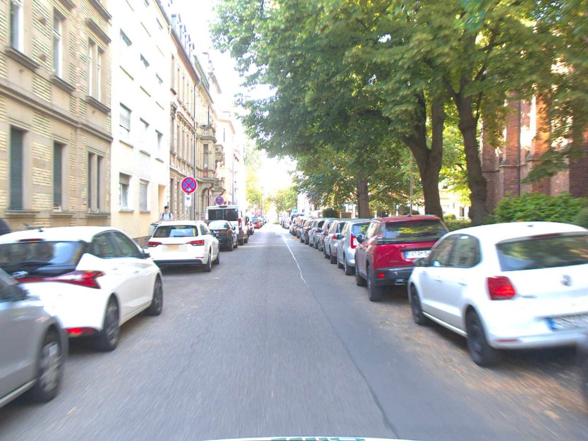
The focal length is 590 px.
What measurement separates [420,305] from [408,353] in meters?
2.18

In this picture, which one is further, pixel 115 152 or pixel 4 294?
pixel 115 152

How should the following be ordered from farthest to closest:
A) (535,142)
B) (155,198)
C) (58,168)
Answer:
1. (155,198)
2. (58,168)
3. (535,142)

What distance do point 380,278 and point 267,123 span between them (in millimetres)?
19731

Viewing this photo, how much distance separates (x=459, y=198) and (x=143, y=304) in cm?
6229

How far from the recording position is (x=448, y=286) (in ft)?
24.9

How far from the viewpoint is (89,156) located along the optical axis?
19560 millimetres

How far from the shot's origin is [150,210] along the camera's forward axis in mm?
29457

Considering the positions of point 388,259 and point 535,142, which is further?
point 535,142

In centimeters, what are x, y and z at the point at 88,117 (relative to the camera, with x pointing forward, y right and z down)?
(1937, -674, -321)

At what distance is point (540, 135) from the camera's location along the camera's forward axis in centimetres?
1582

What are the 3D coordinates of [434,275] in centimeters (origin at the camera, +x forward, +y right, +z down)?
(813, 192, 71)

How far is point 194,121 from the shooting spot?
46.7 metres

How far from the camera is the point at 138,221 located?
26.6 m

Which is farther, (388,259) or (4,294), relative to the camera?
(388,259)

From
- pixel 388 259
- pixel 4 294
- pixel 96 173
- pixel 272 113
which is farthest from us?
pixel 272 113

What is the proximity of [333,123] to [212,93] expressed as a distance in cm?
3545

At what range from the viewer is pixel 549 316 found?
610 centimetres

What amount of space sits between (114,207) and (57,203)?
5.12m

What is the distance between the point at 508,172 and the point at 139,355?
4160 centimetres

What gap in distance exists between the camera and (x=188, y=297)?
11.8 m

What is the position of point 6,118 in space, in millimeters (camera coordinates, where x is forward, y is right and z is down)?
(13685, -6674, -2261)

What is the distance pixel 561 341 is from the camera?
236 inches
